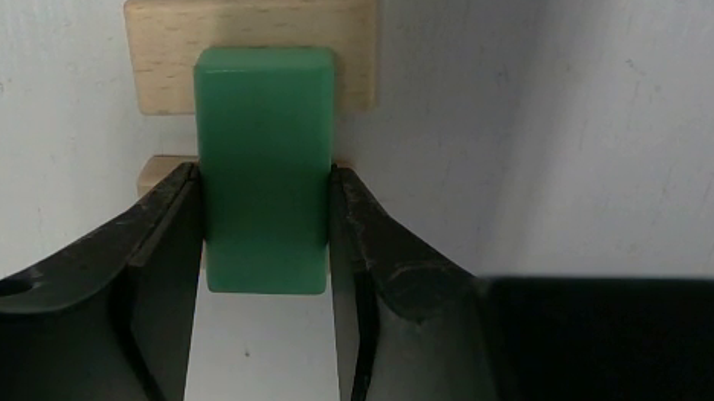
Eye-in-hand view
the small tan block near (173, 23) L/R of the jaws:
Left
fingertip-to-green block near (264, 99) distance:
0.03 m
